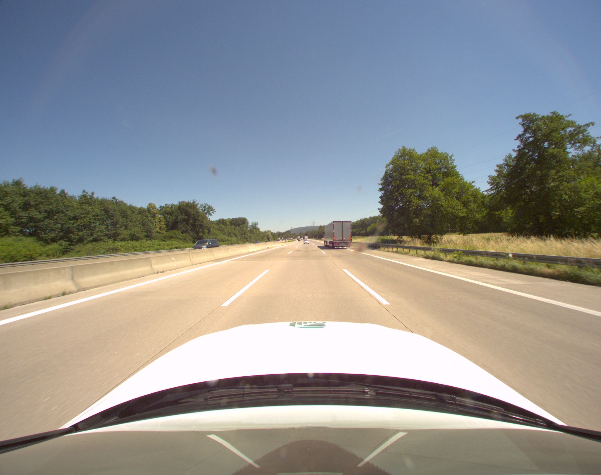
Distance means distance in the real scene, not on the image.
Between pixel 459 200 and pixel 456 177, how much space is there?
3432 mm

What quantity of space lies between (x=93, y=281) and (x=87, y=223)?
6252cm

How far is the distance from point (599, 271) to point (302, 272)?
9.84 meters

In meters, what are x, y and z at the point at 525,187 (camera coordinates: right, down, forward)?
(25.15, -5.47, 25.63)

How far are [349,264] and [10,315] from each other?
12092 mm

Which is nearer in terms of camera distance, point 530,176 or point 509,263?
point 509,263

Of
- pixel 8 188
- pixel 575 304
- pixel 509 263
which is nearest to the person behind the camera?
pixel 575 304

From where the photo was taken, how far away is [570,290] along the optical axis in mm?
6097

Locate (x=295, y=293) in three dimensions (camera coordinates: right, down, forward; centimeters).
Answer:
(-26, 157, 621)

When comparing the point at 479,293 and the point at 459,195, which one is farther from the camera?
the point at 459,195

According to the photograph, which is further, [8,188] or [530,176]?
[8,188]

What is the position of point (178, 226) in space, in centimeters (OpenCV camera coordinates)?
(-4153, -296, 7380)

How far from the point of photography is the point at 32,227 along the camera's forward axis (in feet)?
159

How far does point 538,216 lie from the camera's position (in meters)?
24.1

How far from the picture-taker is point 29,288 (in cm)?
588

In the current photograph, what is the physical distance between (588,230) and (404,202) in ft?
53.9

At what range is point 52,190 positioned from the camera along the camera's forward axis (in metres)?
48.8

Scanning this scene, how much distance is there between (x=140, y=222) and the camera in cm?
7124

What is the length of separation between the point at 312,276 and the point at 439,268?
625 centimetres

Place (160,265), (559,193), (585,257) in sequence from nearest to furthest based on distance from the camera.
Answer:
1. (585,257)
2. (160,265)
3. (559,193)

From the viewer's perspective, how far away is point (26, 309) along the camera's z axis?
17.1 feet

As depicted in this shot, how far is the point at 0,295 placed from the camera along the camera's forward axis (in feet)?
17.5

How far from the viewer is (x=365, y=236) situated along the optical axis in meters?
52.5
